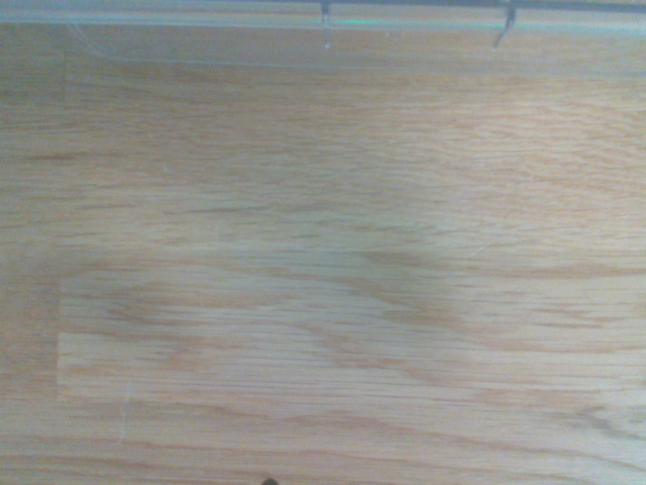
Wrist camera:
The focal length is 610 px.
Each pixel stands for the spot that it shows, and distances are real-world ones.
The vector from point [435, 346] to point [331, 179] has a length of 8.7 centimeters.
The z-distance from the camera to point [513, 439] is 26.7 centimeters.
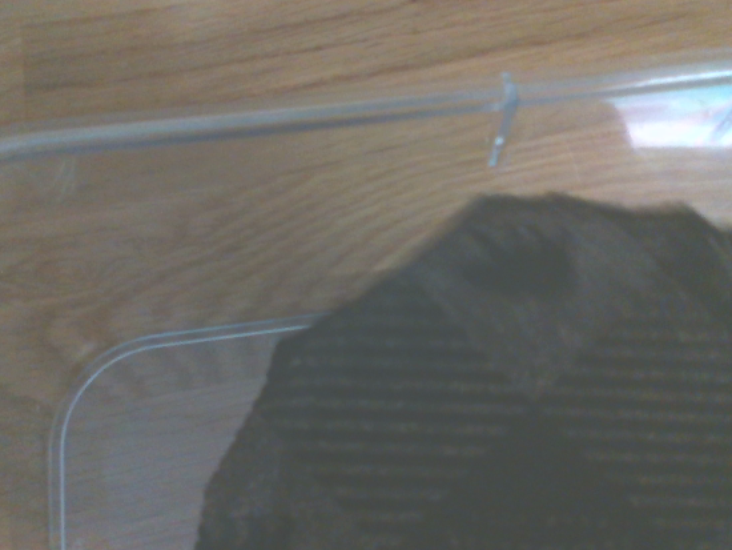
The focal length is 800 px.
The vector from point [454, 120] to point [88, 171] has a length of 8.8 centimeters.
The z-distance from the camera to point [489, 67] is 20.0 centimeters.
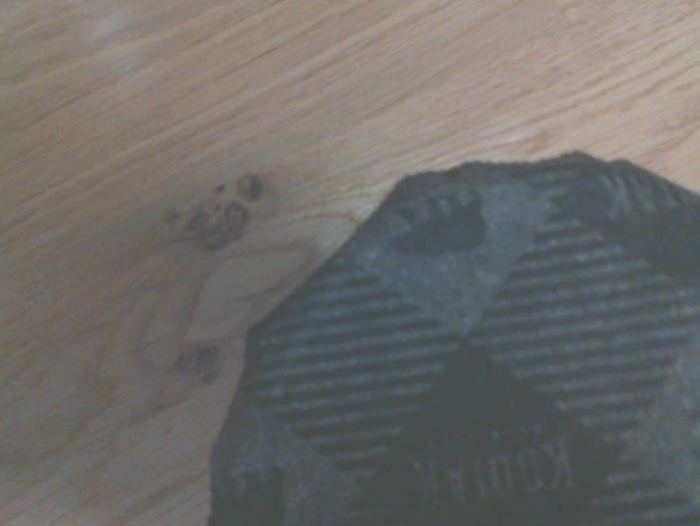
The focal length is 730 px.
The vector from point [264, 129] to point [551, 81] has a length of 8.7 centimeters.
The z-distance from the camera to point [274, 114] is 21.8 centimeters.
